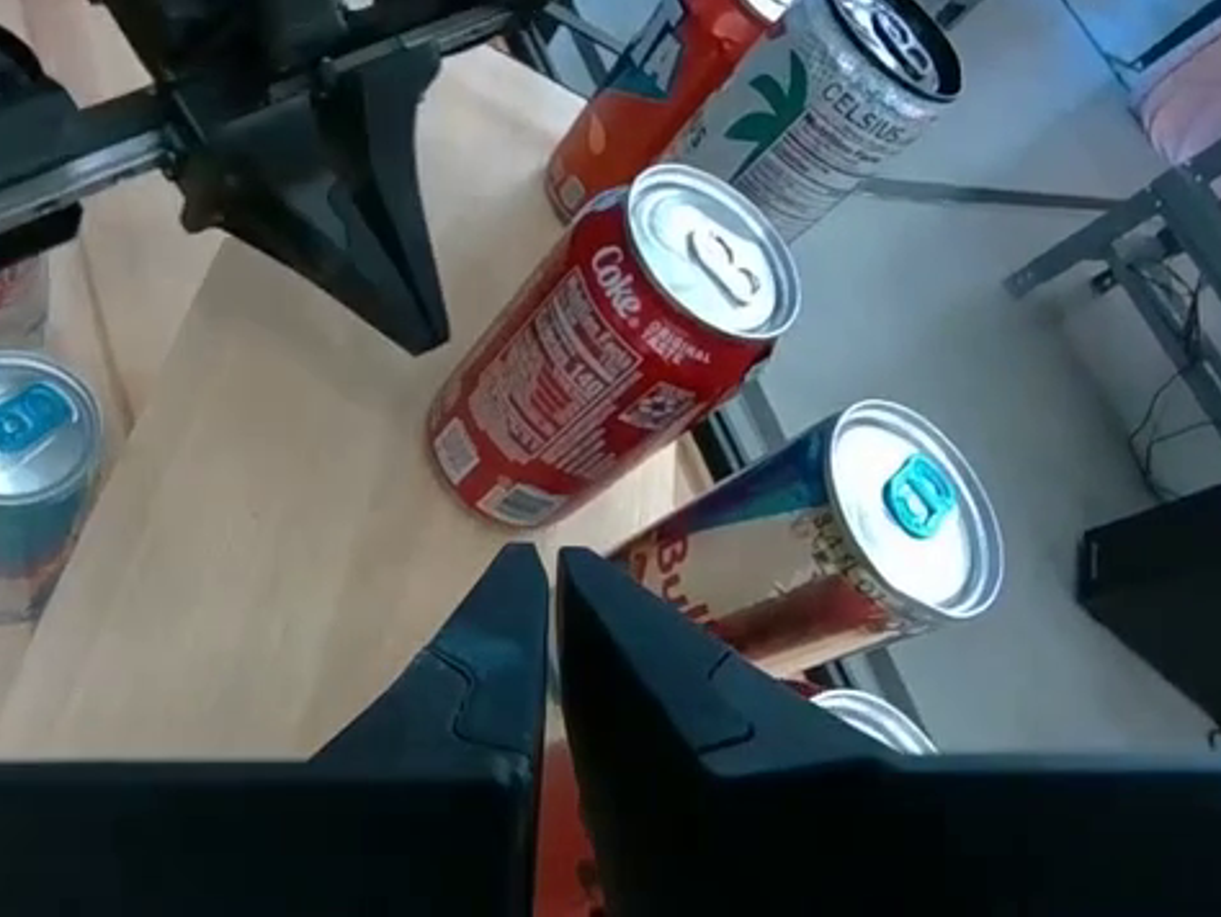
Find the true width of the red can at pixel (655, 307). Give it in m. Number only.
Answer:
0.059
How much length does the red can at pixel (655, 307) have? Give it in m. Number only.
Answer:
0.125
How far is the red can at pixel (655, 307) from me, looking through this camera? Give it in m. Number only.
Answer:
0.198
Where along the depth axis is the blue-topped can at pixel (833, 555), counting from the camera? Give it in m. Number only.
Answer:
0.173
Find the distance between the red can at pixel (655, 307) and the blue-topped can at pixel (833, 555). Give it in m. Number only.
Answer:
0.069
